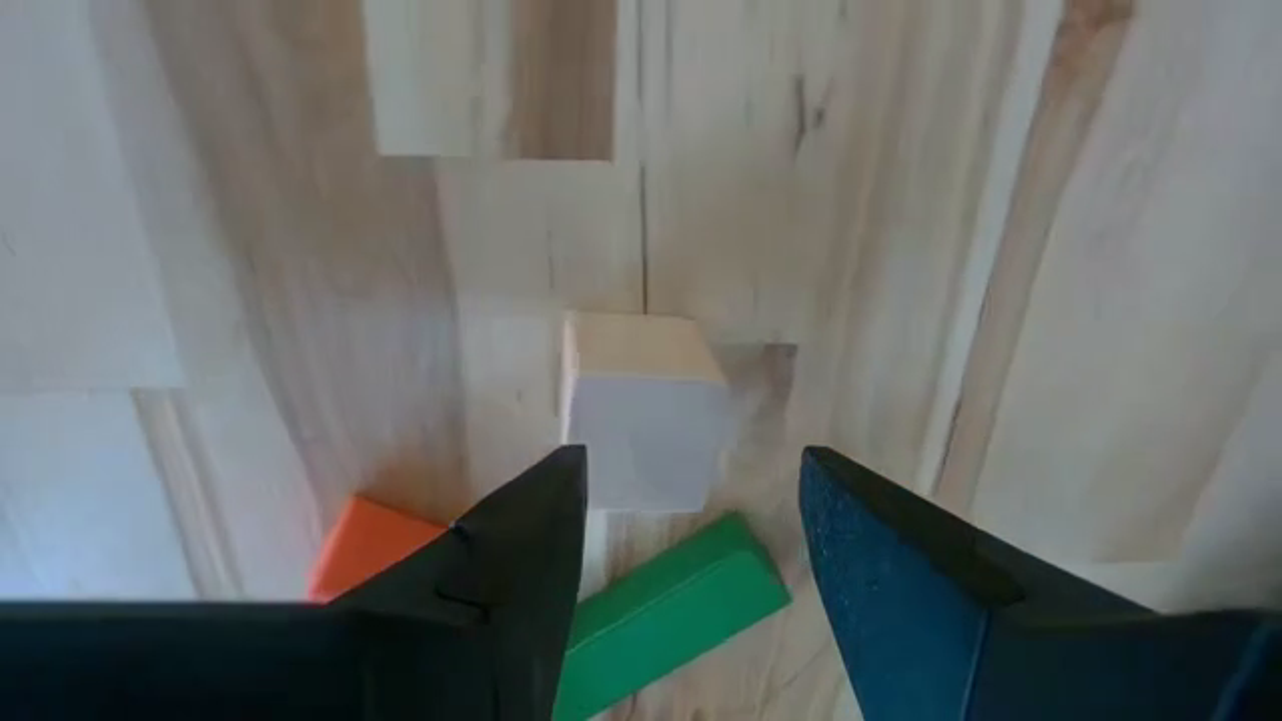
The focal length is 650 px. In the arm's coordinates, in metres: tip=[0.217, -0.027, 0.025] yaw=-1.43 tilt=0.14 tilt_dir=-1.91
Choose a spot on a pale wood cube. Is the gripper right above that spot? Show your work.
Pale wood cube: at (642, 407)
Where the gripper would land: (690, 439)
Gap right in the image ~ -0.009 m
Gap up in the image ~ 0.007 m
Image right, in the arm's axes = (cos(yaw), sin(yaw)) = (cos(-1.43), sin(-1.43)) = (0.140, -0.990)
Image up, in the arm's axes = (-sin(yaw), cos(yaw)) = (0.990, 0.140)
Move = gap right * image right + gap up * image up = -0.009 * (0.140, -0.990) + 0.007 * (0.990, 0.140) = (0.006, 0.010) m
Target = tip + move = (0.217, -0.027) + (0.006, 0.010) = (0.223, -0.017) m
Length of the move = sqrt(0.006**2 + 0.010**2) = 0.012 m
Lined up (within 0.02 m)? 0.012 < 0.02, so yes
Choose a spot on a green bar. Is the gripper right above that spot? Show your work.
Green bar: at (672, 605)
Where the gripper would land: (690, 439)
Gap right in the image ~ 0.000 m
Gap up in the image ~ -0.061 m
Image right, in the arm's axes = (cos(yaw), sin(yaw)) = (cos(-1.43), sin(-1.43)) = (0.140, -0.990)
Image up, in the arm's axes = (-sin(yaw), cos(yaw)) = (0.990, 0.140)
Move = gap right * image right + gap up * image up = 0.000 * (0.140, -0.990) + (-0.061) * (0.990, 0.140) = (-0.060, -0.009) m
Target = tip + move = (0.217, -0.027) + (-0.060, -0.009) = (0.157, -0.036) m
Length of the move = sqrt((-0.060)**2 + (-0.009)**2) = 0.061 m
Lined up (within 0.02 m)? 0.061 >= 0.02, so no
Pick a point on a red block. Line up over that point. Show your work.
Red block: at (377, 545)
Where the gripper would land: (690, 439)
Gap right in the image ~ -0.066 m
Gap up in the image ~ -0.032 m
Image right, in the arm's axes = (cos(yaw), sin(yaw)) = (cos(-1.43), sin(-1.43)) = (0.140, -0.990)
Image up, in the arm's axes = (-sin(yaw), cos(yaw)) = (0.990, 0.140)
Move = gap right * image right + gap up * image up = -0.066 * (0.140, -0.990) + (-0.032) * (0.990, 0.140) = (-0.041, 0.061) m
Target = tip + move = (0.217, -0.027) + (-0.041, 0.061) = (0.176, 0.034) m
Length of the move = sqrt((-0.041)**2 + 0.061**2) = 0.073 m
Lined up already (within 0.02 m)? 0.073 >= 0.02, so no
